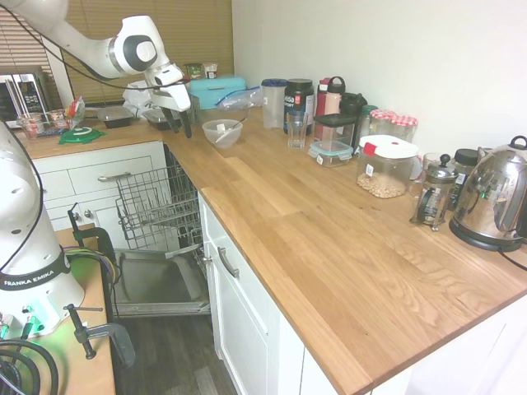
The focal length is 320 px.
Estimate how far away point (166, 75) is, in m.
0.879
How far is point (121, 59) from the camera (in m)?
0.789
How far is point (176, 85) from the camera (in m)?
0.890
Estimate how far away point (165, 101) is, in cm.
96.0
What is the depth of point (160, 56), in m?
0.886
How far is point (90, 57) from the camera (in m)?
0.811
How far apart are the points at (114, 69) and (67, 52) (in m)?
0.105
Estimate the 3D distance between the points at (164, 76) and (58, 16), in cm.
27.8
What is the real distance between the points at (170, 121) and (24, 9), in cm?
48.4
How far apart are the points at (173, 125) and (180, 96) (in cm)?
17.6
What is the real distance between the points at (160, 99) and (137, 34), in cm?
21.2
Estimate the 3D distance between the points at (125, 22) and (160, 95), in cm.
21.0
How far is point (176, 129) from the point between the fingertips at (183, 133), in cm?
4.0
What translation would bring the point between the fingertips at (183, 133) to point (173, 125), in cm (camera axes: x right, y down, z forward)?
-3.5, -2.9, 1.1
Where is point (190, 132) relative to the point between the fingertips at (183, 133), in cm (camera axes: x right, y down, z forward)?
3.3, 0.5, -3.9
